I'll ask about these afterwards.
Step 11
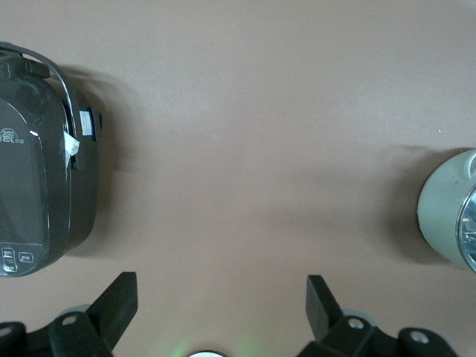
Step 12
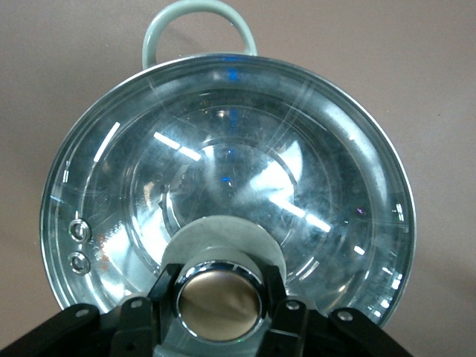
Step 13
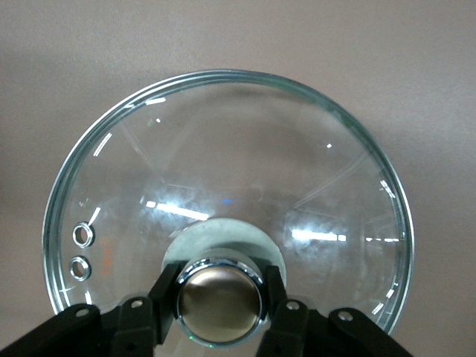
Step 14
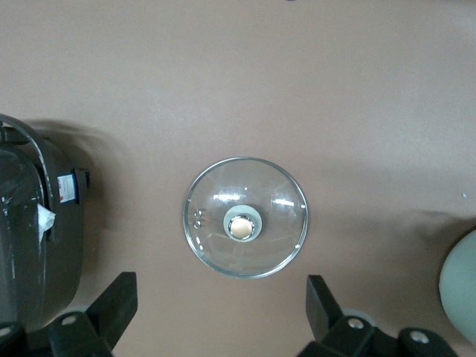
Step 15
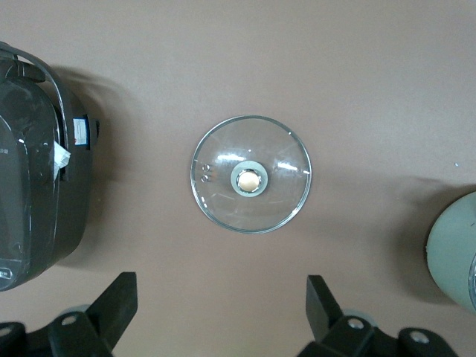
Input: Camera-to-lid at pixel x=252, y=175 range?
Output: 0.529 meters.
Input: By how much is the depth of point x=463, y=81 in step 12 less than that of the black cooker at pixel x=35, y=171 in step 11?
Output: 0.142 meters.
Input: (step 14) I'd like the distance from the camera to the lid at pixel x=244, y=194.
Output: 0.555 meters.
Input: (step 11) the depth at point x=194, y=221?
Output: 0.647 meters.
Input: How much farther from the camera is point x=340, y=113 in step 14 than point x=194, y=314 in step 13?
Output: 0.387 meters.
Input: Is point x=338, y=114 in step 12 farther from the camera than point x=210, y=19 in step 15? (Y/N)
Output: N.
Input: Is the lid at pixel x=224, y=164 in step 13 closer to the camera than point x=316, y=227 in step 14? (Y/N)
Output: Y.
